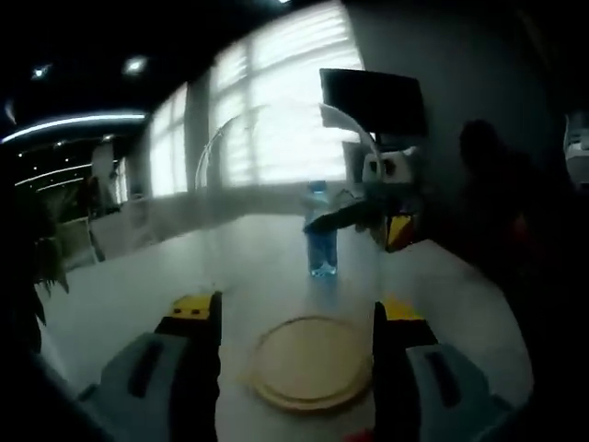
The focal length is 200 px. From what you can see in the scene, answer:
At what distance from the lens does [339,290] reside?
0.371m

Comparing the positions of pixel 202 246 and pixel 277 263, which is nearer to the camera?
pixel 277 263

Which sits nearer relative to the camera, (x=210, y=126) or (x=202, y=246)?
(x=202, y=246)

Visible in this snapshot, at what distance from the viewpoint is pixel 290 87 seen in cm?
144.1

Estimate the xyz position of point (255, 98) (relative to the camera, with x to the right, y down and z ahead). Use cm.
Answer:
(-42.9, -113.3, 162.5)

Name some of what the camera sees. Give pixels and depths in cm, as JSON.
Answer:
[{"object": "blue Mizone bottle", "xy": [322, 251], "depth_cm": 41.4}, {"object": "dark monitor", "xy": [374, 98], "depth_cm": 87.5}]

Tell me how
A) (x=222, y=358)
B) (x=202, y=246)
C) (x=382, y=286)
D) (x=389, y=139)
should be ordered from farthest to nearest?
1. (x=389, y=139)
2. (x=202, y=246)
3. (x=382, y=286)
4. (x=222, y=358)

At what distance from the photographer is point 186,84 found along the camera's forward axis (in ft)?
6.905

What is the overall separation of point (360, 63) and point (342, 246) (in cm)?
140.4

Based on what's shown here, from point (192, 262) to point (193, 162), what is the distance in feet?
7.132

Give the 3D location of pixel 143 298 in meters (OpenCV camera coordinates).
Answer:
(-0.379, 0.205, 0.324)

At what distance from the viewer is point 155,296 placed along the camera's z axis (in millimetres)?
342

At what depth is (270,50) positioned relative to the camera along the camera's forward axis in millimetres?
1433

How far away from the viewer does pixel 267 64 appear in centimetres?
148.0

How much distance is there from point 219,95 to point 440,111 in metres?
2.199

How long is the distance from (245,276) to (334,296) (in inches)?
9.15

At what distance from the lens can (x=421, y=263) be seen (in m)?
0.416

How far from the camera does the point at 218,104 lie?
1868 millimetres
